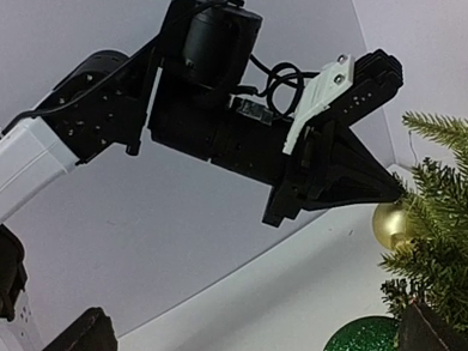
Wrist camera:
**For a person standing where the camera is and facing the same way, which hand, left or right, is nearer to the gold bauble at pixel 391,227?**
right

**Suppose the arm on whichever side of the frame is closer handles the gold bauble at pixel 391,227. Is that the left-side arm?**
no

